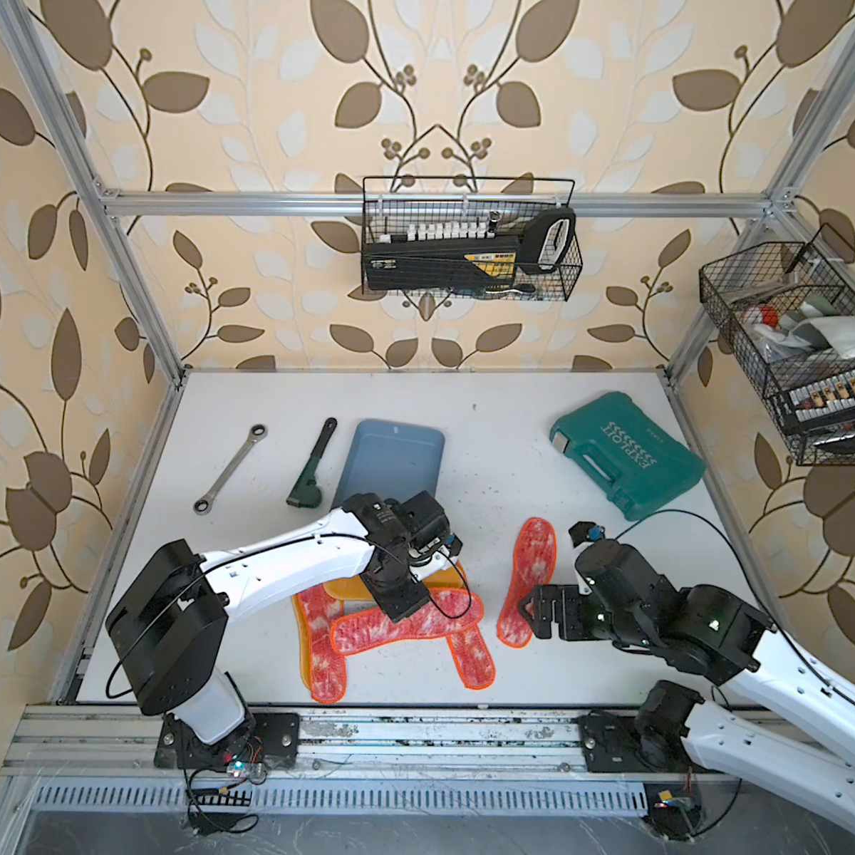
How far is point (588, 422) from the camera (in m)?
1.07
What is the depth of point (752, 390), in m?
0.78
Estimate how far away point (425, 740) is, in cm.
76.4
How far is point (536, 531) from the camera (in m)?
0.97
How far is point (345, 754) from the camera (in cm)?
74.7
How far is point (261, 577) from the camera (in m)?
0.48
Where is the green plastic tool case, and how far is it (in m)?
(645, 470), 0.999 m
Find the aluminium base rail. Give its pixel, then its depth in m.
(353, 760), 0.743 m
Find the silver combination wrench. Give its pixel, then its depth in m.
(203, 506), 1.002 m
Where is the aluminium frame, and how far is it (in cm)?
(165, 358), 120.6 cm
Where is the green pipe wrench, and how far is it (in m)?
(306, 493), 1.011 m
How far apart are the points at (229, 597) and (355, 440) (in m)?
0.64
